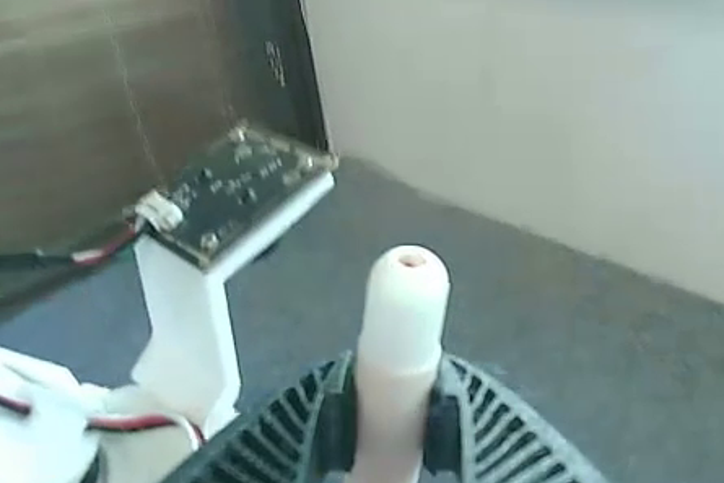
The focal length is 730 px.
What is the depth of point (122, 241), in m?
0.167
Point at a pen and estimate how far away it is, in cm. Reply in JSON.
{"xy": [402, 303], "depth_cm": 11.4}
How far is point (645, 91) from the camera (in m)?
0.535
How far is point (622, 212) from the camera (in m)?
0.596
